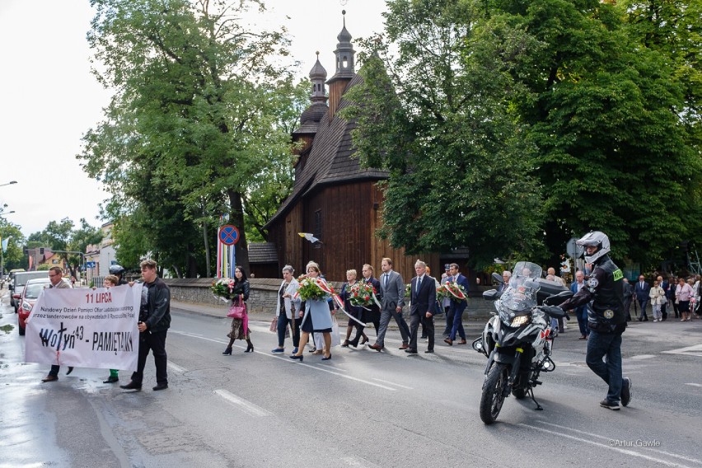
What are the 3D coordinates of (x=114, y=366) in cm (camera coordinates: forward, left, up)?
(1065, 382, -213)

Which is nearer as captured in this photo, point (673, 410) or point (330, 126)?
point (673, 410)

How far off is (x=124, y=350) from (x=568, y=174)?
21.9 metres

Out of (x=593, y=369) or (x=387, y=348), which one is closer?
(x=593, y=369)

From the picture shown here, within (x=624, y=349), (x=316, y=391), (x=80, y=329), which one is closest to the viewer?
(x=316, y=391)

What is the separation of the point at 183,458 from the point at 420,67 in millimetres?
19950

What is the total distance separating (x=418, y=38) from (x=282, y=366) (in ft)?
51.9

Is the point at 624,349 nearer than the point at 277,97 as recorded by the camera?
Yes

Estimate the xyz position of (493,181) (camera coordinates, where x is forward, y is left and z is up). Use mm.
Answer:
(21984, -4758, 1741)

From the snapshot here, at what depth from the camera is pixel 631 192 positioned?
28938mm

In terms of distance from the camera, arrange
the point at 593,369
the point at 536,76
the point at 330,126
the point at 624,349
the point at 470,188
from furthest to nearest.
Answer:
the point at 330,126, the point at 536,76, the point at 470,188, the point at 624,349, the point at 593,369

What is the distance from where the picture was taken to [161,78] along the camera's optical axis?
3234 cm

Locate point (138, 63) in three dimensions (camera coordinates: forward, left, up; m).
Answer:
(31.64, 10.20, 8.15)

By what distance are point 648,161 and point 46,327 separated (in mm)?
25151

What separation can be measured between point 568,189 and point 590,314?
1990cm

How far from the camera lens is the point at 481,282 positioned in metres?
35.8

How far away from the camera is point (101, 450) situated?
22.0ft

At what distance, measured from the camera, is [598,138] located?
91.4ft

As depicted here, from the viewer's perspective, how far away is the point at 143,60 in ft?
104

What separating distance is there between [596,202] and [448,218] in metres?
8.72

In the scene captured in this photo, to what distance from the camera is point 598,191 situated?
1070 inches

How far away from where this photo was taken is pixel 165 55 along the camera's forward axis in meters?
32.3

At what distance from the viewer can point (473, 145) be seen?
858 inches
